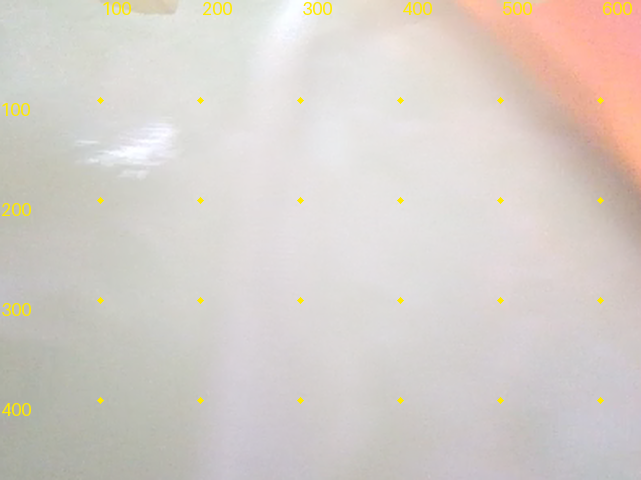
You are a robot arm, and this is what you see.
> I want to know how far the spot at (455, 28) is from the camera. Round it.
0.16 m.
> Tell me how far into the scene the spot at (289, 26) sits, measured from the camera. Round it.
0.14 m.
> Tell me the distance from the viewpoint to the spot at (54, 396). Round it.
0.08 m.
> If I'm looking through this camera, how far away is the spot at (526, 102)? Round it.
0.16 m.
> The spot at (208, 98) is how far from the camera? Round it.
0.12 m.
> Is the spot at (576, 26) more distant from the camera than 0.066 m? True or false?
True.
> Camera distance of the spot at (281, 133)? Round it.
0.12 m.
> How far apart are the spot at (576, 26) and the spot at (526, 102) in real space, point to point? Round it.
0.03 m.
